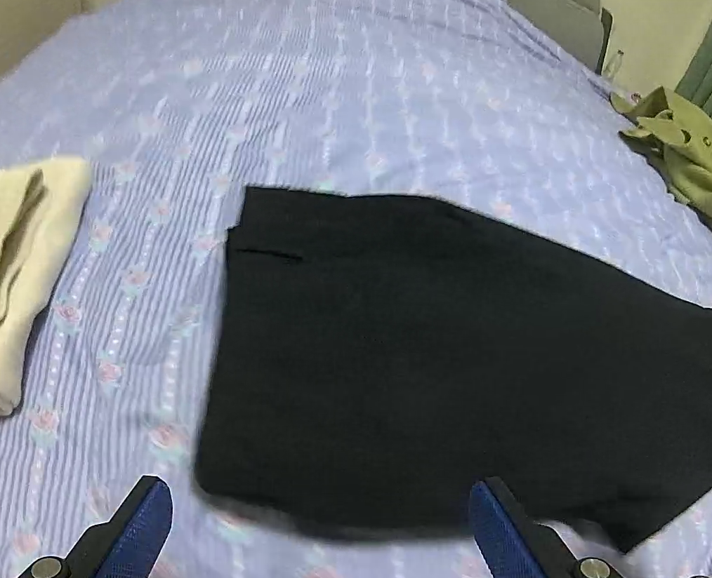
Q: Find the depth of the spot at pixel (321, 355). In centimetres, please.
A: 27.1 centimetres.
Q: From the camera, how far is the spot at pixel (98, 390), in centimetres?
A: 24.6 centimetres.
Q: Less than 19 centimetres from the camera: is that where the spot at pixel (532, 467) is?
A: No.
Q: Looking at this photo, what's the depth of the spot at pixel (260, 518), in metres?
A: 0.226 metres.
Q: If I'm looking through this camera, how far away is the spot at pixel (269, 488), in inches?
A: 8.3 inches.
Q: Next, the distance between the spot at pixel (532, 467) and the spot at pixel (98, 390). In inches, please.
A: 11.8 inches.
